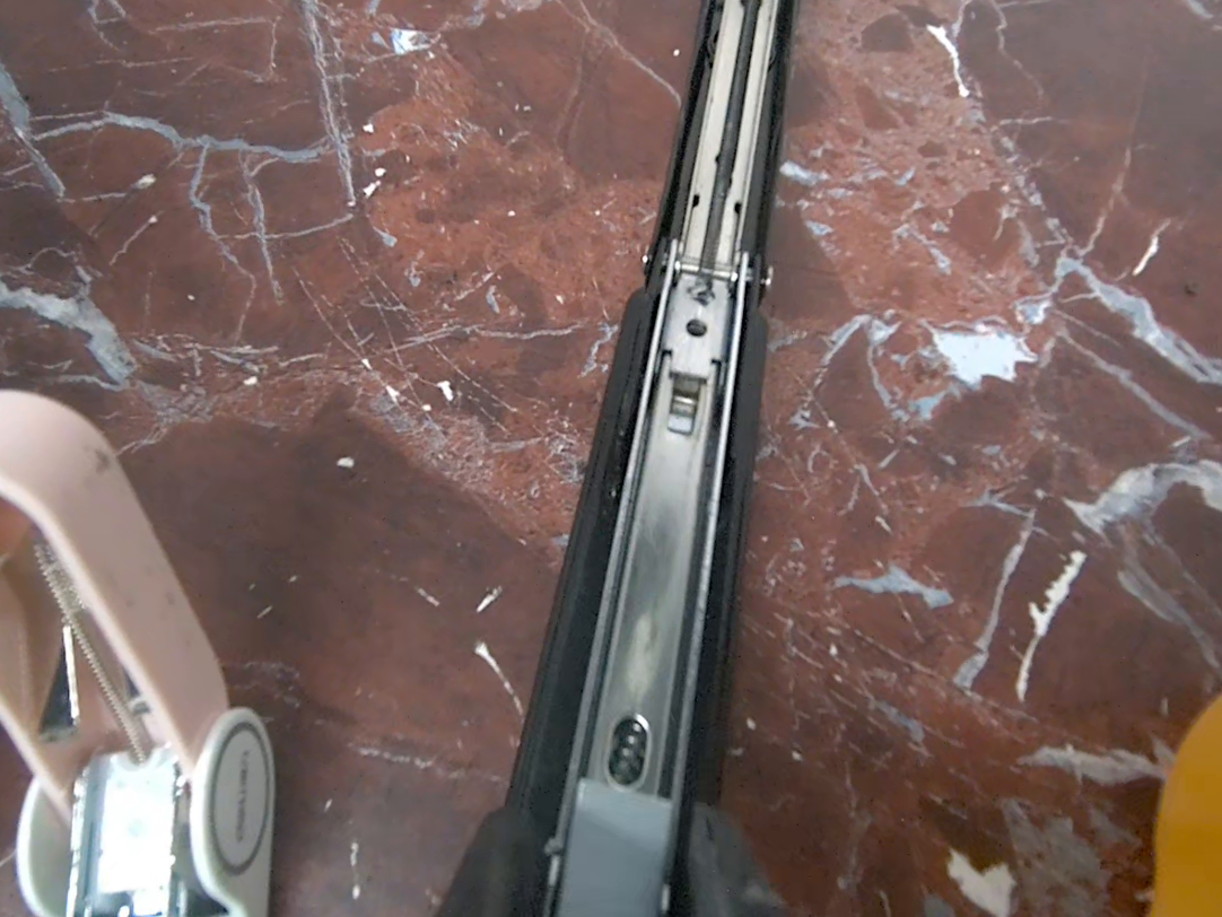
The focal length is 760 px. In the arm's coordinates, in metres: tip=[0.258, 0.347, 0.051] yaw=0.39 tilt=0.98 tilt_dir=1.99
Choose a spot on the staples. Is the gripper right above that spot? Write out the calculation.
Staples: at (616, 854)
Where the gripper would land: (591, 847)
Error right in the picture ≈ 0.003 m
Error up in the picture ≈ -0.001 m
Picture right, in the arm's axes = (cos(yaw), sin(yaw)) = (cos(0.39), sin(0.39)) = (0.925, 0.380)
Picture up, in the arm's axes = (-sin(yaw), cos(yaw)) = (-0.380, 0.925)
Move = error right × picture right + error up × picture up = 0.003 × (0.925, 0.380) + (-0.001) × (-0.380, 0.925) = (0.003, 0.000) m
Target = tip + move = (0.258, 0.347) + (0.003, 0.000) = (0.261, 0.347) m
Distance to move = √(0.003² + 0.000²) = 0.003 m
Lined up (within 0.02 m)? 0.003 < 0.02, so yes
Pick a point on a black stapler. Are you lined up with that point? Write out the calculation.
Black stapler: at (714, 197)
Where the gripper would land: (591, 847)
Error right in the picture ≈ 0.026 m
Error up in the picture ≈ 0.111 m
Picture right, in the arm's axes = (cos(yaw), sin(yaw)) = (cos(0.39), sin(0.39)) = (0.925, 0.380)
Picture up, in the arm's axes = (-sin(yaw), cos(yaw)) = (-0.380, 0.925)
Move = error right × picture right + error up × picture up = 0.026 × (0.925, 0.380) + 0.111 × (-0.380, 0.925) = (-0.018, 0.113) m
Target = tip + move = (0.258, 0.347) + (-0.018, 0.113) = (0.240, 0.460) m
Distance to move = √((-0.018)² + 0.113²) = 0.114 m
Lined up (within 0.02 m)? 0.114 ≥ 0.02, so no
